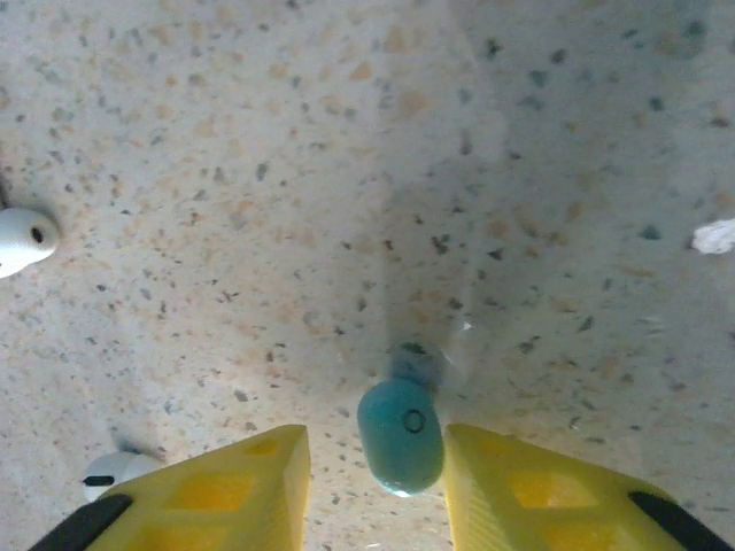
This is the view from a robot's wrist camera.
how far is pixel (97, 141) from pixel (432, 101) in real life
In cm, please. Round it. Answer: 7 cm.
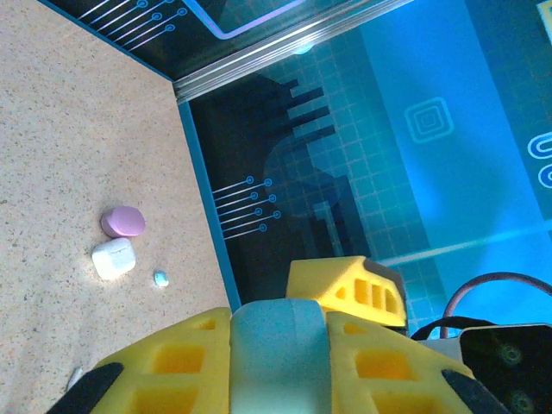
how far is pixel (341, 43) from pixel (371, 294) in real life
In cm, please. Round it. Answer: 67 cm.
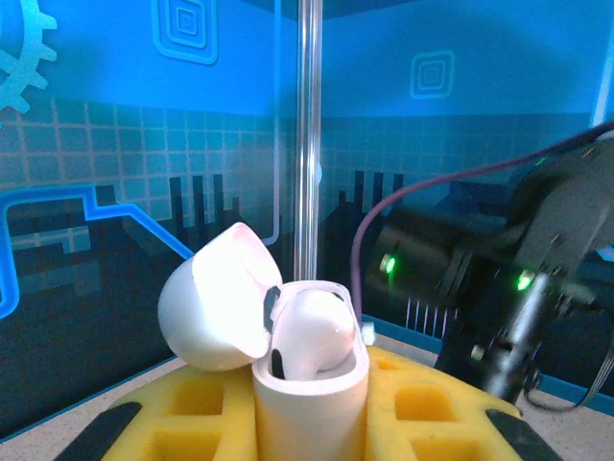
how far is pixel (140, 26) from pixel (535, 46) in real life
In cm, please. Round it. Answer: 57 cm.
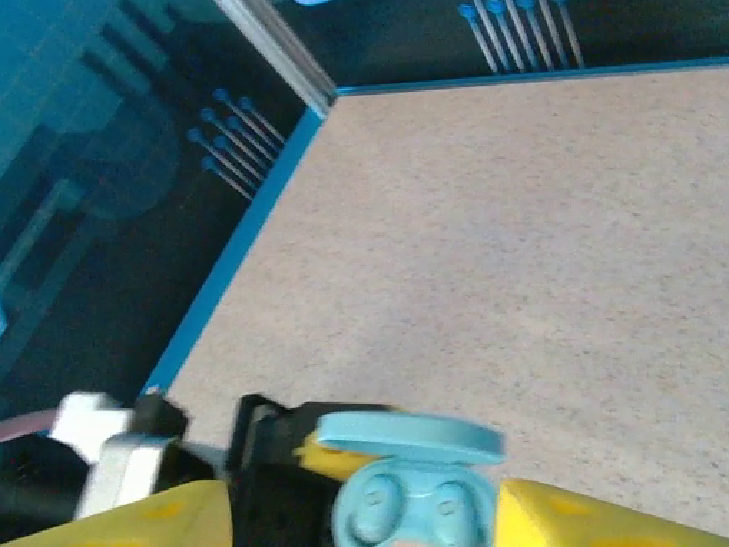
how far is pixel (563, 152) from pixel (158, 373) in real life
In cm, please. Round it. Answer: 61 cm.
